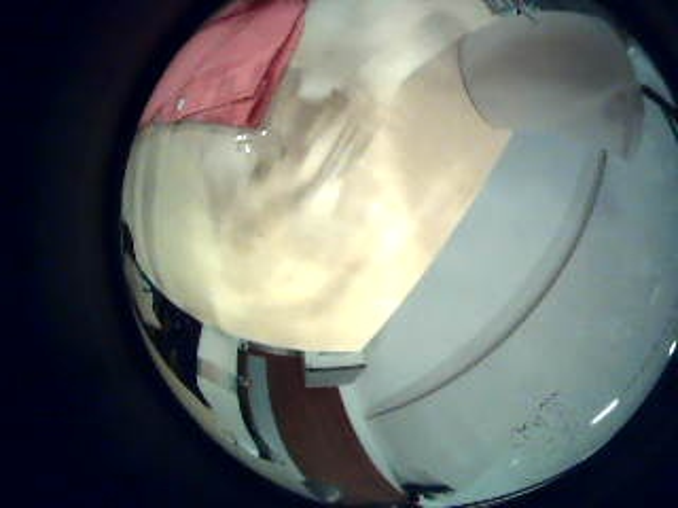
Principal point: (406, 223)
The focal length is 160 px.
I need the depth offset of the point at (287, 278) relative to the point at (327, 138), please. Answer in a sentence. In this image, the point at (287, 278) is behind the point at (327, 138) by roughly 38 mm.
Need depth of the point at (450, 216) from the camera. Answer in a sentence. The point at (450, 216) sits 248 mm from the camera.
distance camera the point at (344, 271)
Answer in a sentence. The camera's distance to the point at (344, 271) comes out to 206 mm.
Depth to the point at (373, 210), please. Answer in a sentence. The z-distance from the camera to the point at (373, 210) is 187 mm.
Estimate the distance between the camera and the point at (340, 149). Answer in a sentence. The camera sees the point at (340, 149) at a depth of 141 mm.
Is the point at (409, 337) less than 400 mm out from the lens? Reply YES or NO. NO
